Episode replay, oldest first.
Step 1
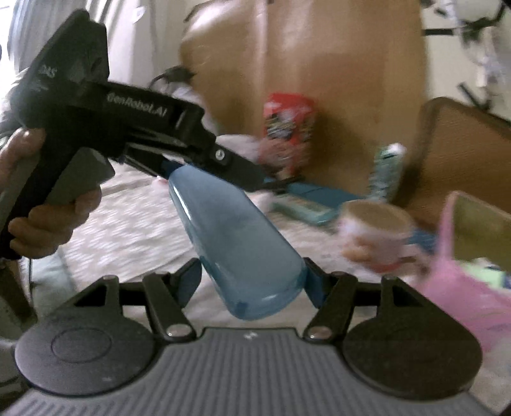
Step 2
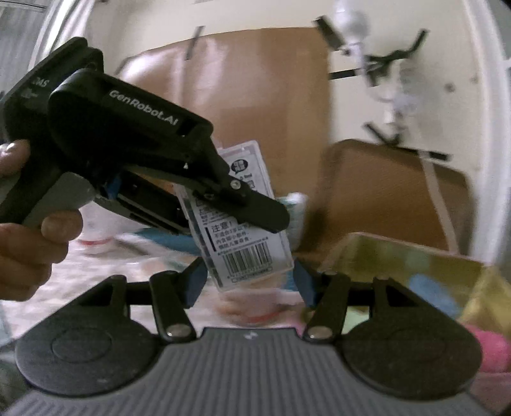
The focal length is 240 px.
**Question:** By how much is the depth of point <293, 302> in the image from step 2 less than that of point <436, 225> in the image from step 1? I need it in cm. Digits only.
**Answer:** 5.2

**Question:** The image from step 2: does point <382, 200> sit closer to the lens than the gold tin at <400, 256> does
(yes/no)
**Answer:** No

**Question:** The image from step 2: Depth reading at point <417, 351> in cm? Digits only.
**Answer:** 3.9

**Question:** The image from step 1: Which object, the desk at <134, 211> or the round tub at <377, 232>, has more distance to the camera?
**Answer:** desk

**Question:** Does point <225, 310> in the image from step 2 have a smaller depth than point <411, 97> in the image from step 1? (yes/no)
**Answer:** Yes

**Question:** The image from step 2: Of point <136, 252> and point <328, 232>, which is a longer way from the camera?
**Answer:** point <328, 232>

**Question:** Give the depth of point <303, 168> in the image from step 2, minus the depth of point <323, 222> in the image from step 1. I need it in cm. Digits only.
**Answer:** 20.6

